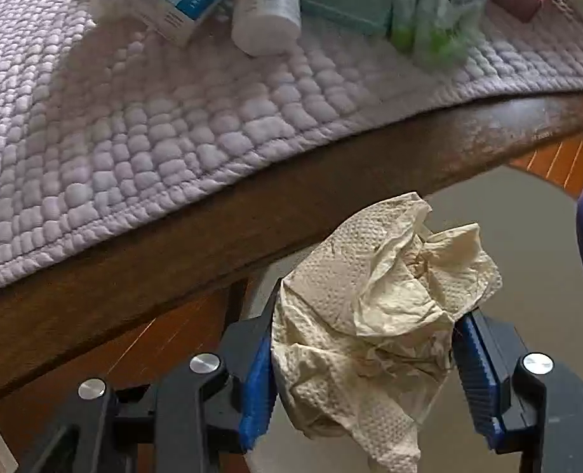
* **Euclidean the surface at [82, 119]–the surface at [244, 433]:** 0.156 metres
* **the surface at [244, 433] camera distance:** 0.069 metres
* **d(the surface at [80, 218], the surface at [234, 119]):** 0.073 metres
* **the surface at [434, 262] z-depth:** 0.106 metres
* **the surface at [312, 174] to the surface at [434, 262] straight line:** 0.059 metres
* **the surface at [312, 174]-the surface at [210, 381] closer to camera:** the surface at [210, 381]
